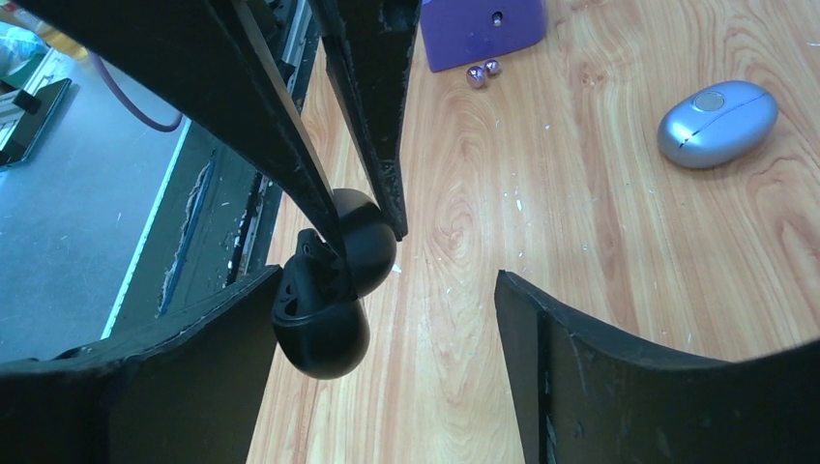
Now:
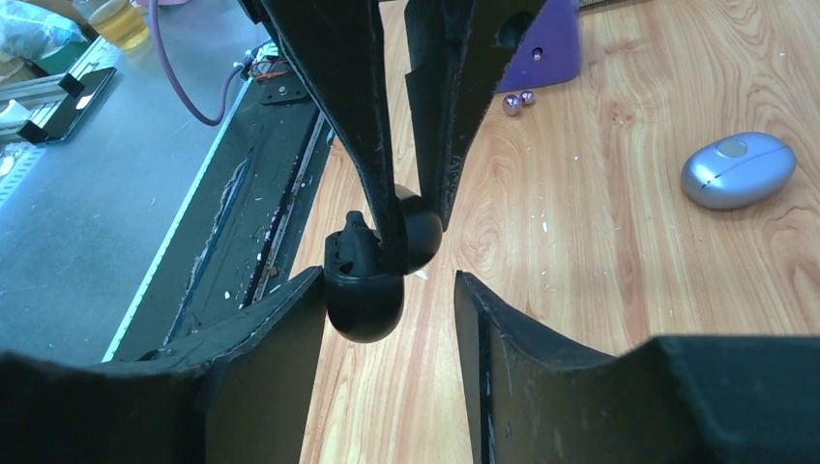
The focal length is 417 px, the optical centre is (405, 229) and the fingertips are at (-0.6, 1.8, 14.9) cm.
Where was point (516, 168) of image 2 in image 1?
[486, 145]
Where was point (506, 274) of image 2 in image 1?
[481, 259]
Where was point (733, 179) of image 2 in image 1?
[712, 134]
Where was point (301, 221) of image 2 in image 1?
[270, 223]
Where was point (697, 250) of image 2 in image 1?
[679, 215]
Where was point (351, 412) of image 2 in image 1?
[333, 420]
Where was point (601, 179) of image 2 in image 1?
[575, 147]
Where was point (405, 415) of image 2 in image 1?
[388, 418]
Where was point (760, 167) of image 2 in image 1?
[740, 119]
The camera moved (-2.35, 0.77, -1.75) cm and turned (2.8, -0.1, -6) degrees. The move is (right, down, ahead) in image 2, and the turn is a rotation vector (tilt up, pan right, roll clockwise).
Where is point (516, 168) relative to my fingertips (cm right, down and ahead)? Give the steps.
Match in image 1: (486, 145)
Lens distortion: small
With the camera's turn undone = (486, 145) rotated by (-2.8, 0.1, 6) degrees = (493, 175)
Parallax in x = 493 - 516 = -23 px
Pixels from centre = 493 - 405 = 88 px
Depth = (focal length * move right - pixels from centre * move ahead) / parallax = (417 * (-2.35) - 88 * (-1.75)) / (-23) = (-979.95 - (-154)) / (-23) = -825.95 / (-23) = 35.9 cm
Right of the camera = (x - centre x) * depth / focal length = (516 - 405) * 35.9 / 417 = 9.6 cm
Down from the camera = (y - centre y) * depth / focal length = (168 - 229) * 35.9 / 417 = -5.3 cm
Offset = (right, down, depth) - fingertips = (9.6, -5.3, 35.9) - (-0.6, 1.8, 14.9) = (10.2, -7.1, 21.0) cm
If I closed now, would that point be between the fingertips? no
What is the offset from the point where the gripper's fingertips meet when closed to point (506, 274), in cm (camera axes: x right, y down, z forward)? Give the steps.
Match in image 1: (481, 259)
Lens distortion: small
With the camera's turn undone = (481, 259) rotated by (-2.8, 0.1, 6) degrees = (478, 287)
Parallax in x = 478 - 506 = -28 px
Pixels from centre = 478 - 405 = 73 px
Depth = (focal length * move right - pixels from centre * move ahead) / parallax = (417 * (-2.35) - 73 * (-1.75)) / (-28) = (-979.95 - (-127.75)) / (-28) = -852.2 / (-28) = 30.4 cm
Right of the camera = (x - centre x) * depth / focal length = (506 - 405) * 30.4 / 417 = 7.4 cm
Down from the camera = (y - centre y) * depth / focal length = (274 - 229) * 30.4 / 417 = 3.3 cm
Offset = (right, down, depth) - fingertips = (7.4, 3.3, 30.4) - (-0.6, 1.8, 14.9) = (8.0, 1.5, 15.5) cm
If I closed now, would that point be between the fingertips? no
